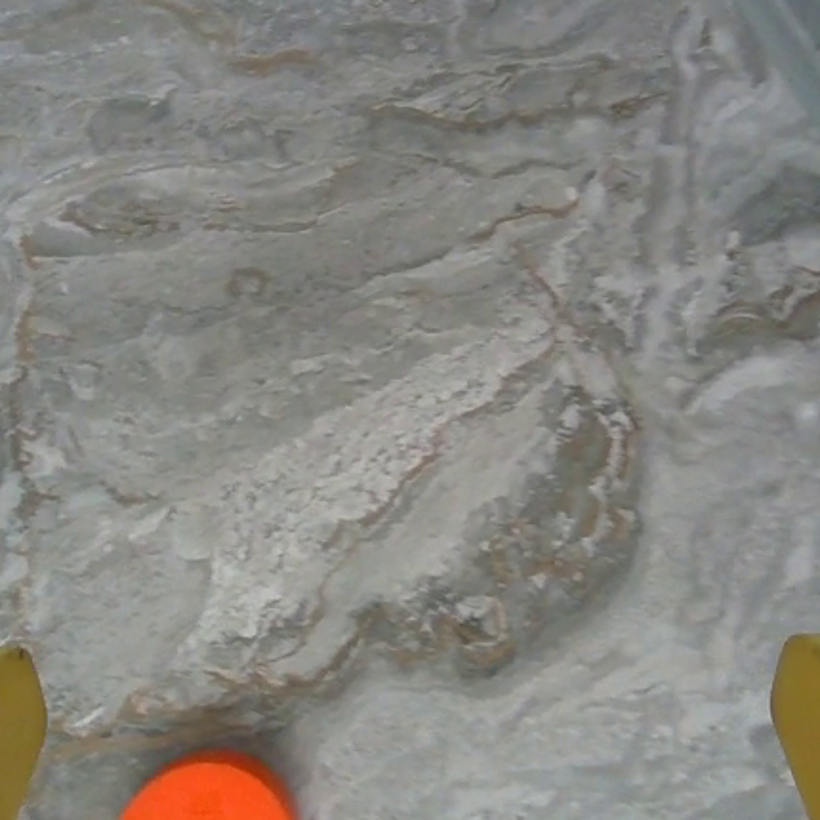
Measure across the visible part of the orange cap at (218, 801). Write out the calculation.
Physical span ≈ 4.2 cm
Opposite edges: (132, 801), (290, 801)
Span in the image = 290 − 132 = 158 px
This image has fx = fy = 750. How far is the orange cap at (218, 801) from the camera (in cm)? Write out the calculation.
Depth = focal length × physical span / span in the image = 750 × 4.2 / 158 = 19.9 cm
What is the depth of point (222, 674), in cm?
22.5
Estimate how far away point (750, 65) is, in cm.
30.2
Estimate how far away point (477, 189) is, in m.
0.276
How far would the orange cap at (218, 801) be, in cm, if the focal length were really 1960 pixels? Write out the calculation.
Depth = focal length × physical span / span in the image = 1960 × 4.2 / 158 = 52.1 cm
